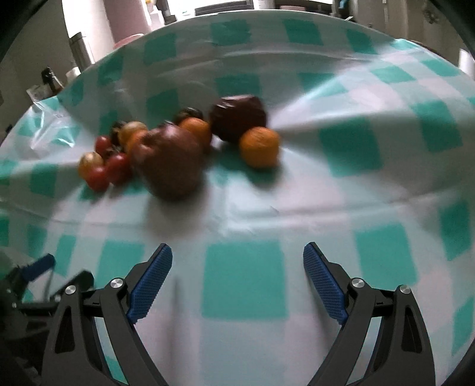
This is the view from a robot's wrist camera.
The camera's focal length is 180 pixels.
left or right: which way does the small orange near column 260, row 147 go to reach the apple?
left
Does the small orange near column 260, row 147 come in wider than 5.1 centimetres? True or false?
false
